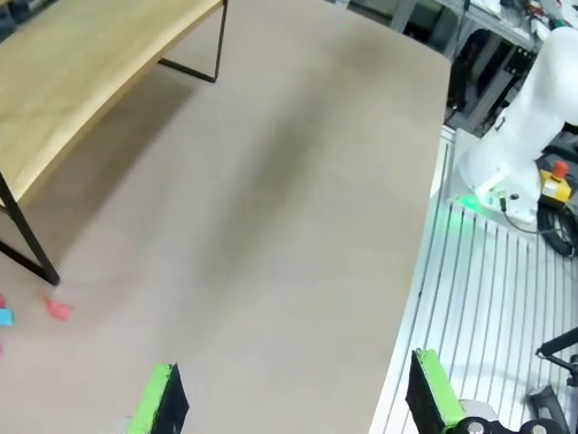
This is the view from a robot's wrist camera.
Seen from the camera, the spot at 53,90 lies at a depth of 36.9 centimetres.
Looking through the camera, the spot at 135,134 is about 56.3 centimetres away.
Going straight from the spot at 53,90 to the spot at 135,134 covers 19.6 centimetres.
